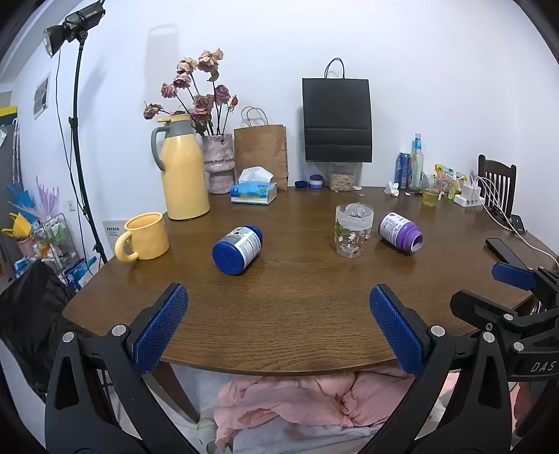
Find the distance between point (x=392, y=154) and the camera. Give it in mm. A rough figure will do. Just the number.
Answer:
845
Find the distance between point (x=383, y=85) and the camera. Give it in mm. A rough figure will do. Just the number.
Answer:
717
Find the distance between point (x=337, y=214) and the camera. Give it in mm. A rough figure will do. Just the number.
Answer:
387
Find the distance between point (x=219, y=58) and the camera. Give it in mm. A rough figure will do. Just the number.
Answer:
508
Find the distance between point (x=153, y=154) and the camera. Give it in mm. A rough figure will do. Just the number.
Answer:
500
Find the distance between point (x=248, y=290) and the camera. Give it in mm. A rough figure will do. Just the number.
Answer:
328
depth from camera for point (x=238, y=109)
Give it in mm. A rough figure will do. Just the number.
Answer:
808
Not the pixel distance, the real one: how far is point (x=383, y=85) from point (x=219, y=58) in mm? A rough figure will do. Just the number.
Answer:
677
